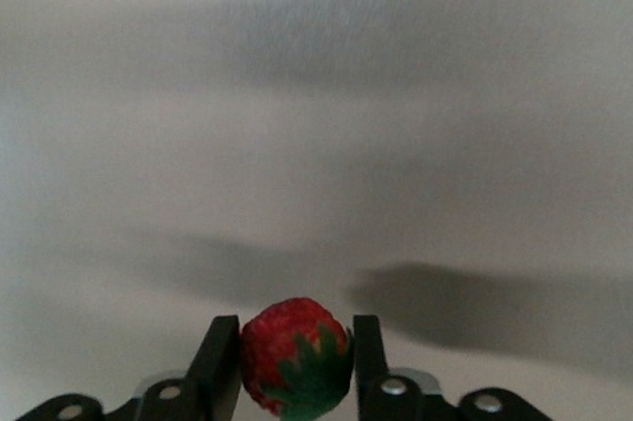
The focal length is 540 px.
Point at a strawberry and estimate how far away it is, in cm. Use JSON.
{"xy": [294, 346], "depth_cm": 12.7}
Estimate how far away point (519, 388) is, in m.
0.167
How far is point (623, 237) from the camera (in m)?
0.144
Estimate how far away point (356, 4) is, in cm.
15.8
